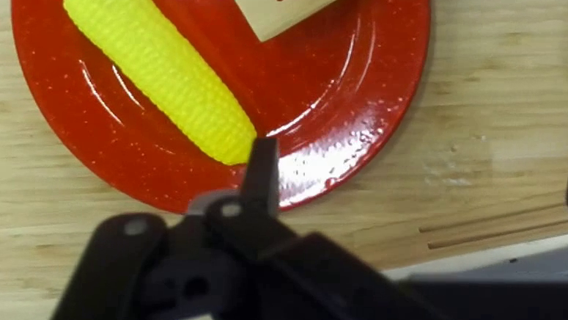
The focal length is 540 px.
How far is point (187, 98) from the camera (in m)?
0.316
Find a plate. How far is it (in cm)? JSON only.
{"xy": [383, 68], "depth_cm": 33.8}
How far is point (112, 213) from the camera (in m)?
0.367
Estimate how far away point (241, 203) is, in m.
0.117
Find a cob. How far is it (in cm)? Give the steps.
Position in the image: (159, 64)
Edge pixels: (139, 91), (188, 42)
Apparent size = sqrt((188 - 139)^2 + (91 - 42)^2) = 69 px
Real size: about 4.0 cm
Depth = focal length * real size / apparent size = 540 * 4.0 / 69 = 31.3 cm
